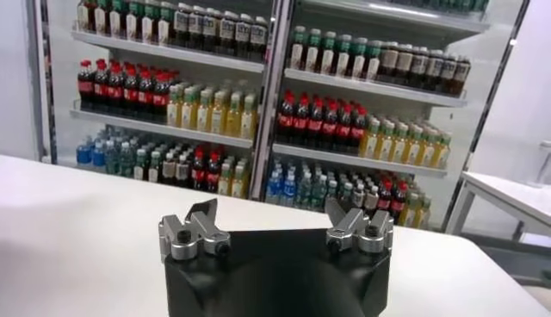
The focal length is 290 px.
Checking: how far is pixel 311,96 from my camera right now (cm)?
Approx. 157.6 cm.

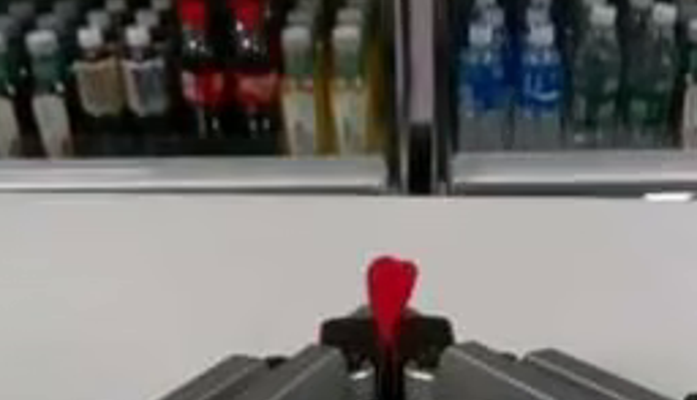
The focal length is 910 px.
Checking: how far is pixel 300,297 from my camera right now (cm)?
Approx. 36.4 cm.

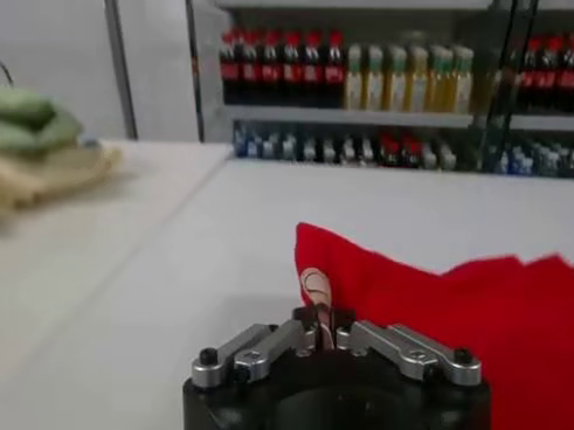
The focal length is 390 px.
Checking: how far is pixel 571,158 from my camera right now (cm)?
Approx. 128.7 cm.

